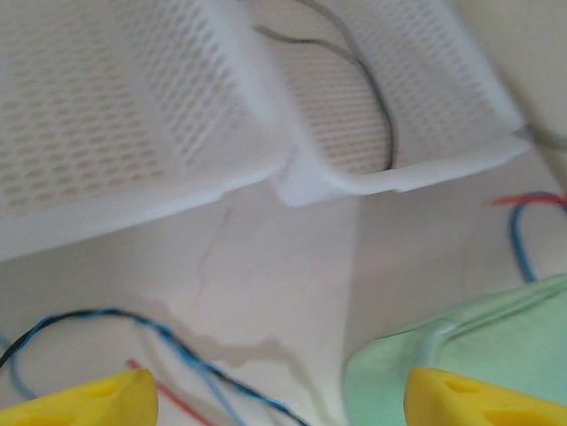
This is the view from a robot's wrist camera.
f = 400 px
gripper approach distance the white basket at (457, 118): 0.35 meters
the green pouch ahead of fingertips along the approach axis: 0.15 meters
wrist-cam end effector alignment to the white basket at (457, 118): 0.19 meters right, 0.01 meters up
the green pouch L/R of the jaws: Right
